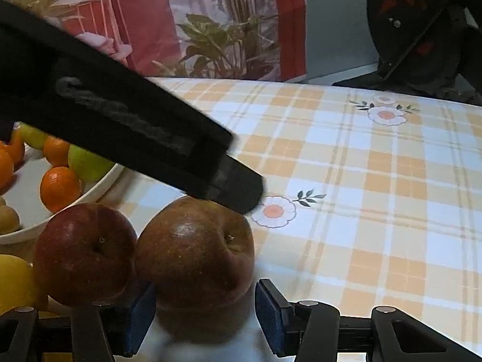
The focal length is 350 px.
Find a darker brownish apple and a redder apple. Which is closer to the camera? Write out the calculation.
Darker brownish apple: pixel (196, 250), depth ≈ 16.0 cm
Redder apple: pixel (83, 263), depth ≈ 18.2 cm
Compare the depths: 16.0 < 18.2
Closer to the camera: darker brownish apple
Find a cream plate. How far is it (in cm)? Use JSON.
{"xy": [22, 195], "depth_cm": 30.8}
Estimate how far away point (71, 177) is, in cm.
26.5
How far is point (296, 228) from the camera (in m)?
0.227
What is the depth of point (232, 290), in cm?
16.7
